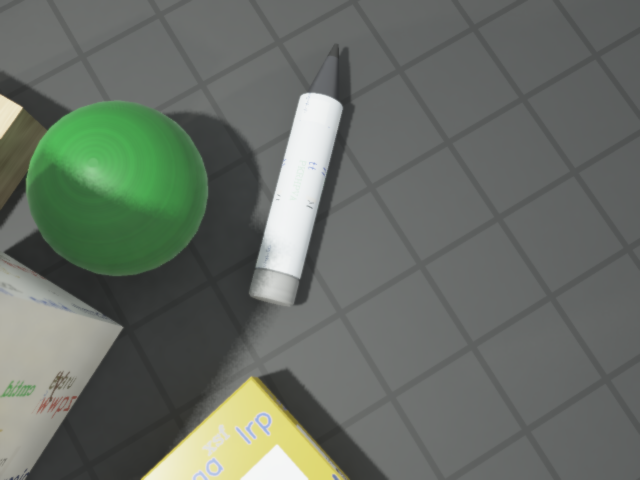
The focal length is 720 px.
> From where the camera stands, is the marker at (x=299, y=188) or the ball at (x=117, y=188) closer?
The closer one is the ball.
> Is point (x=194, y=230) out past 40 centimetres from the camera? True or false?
false
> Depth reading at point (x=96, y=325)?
Point (x=96, y=325) sits about 26.5 centimetres away.
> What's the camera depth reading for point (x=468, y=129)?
About 31.5 centimetres from the camera.
